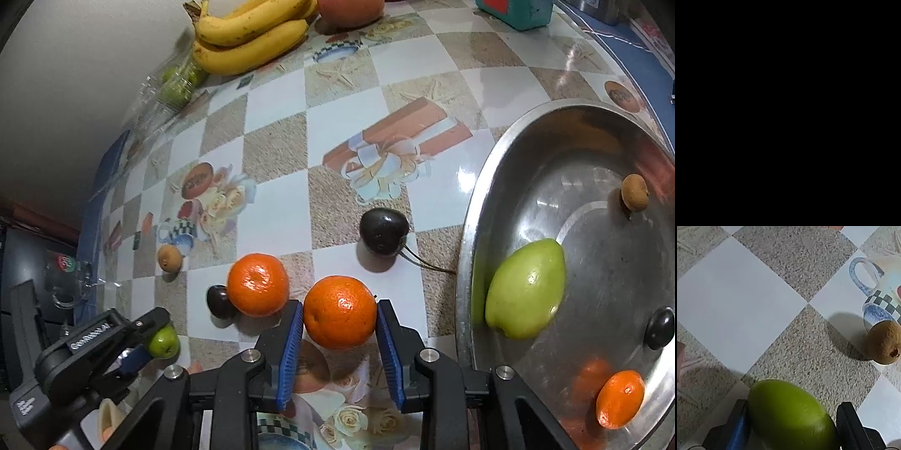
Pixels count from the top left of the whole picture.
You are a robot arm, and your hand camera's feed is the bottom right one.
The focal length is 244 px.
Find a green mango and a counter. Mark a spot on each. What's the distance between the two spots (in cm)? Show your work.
Green mango: at (793, 430), depth: about 9.8 cm
Counter: at (708, 284), depth: about 13.3 cm
Difference in the image plane: about 8.6 cm
Depth difference = 13.3 - 9.8 = 3.5 cm
Straight-line distance = sqrt(difference in the image plane^2 + depth difference^2) = sqrt(8.6^2 + 3.5^2) = 9.3 cm
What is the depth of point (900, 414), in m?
0.150
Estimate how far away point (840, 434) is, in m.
0.104
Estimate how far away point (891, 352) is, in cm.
13.3
